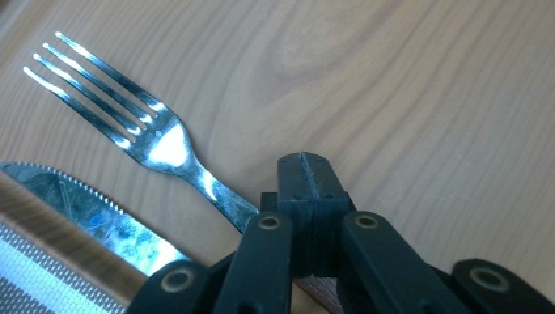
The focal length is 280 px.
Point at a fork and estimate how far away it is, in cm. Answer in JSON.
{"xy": [159, 147], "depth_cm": 11.2}
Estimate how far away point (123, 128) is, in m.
0.114
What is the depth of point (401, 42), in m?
0.119
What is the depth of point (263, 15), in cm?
12.0
